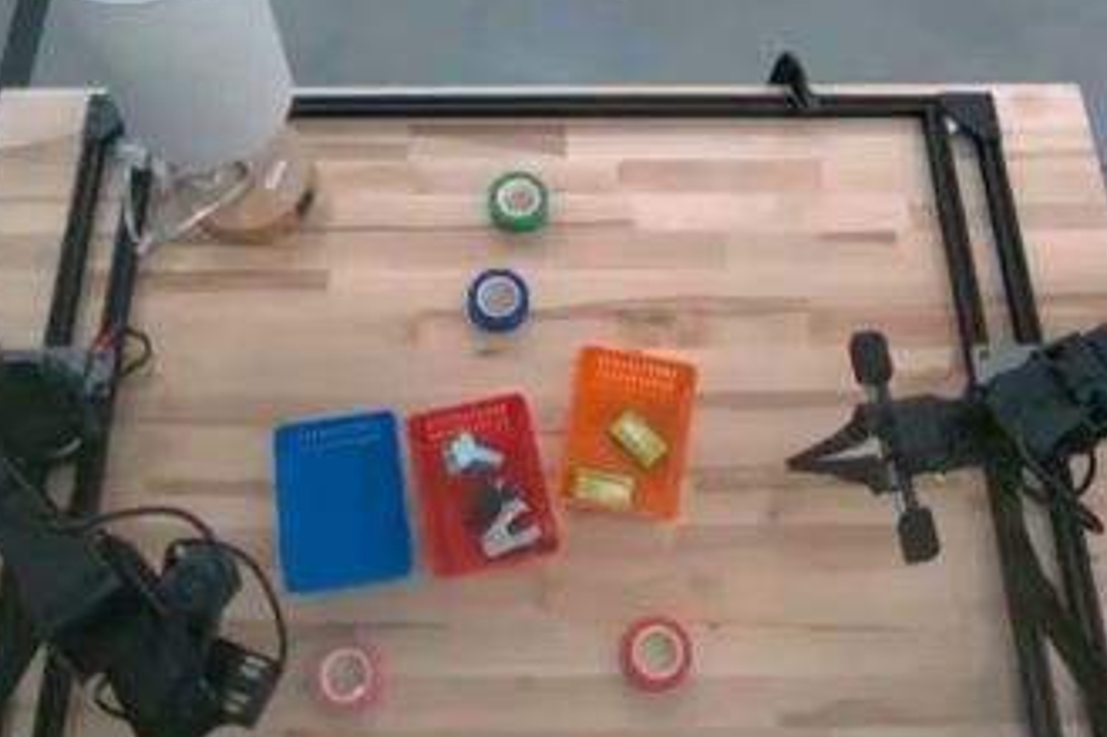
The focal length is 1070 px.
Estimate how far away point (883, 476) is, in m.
0.870
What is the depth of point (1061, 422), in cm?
77.1
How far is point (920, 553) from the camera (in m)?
0.832
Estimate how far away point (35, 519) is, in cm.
70.9
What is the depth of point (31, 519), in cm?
70.8
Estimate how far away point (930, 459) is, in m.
0.805
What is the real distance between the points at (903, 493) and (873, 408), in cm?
7.1
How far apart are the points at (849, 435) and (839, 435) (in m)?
0.008
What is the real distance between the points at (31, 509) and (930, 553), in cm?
65.7
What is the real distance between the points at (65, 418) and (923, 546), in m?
0.714
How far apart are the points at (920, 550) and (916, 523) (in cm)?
2.0
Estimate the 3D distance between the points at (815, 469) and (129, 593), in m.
0.541
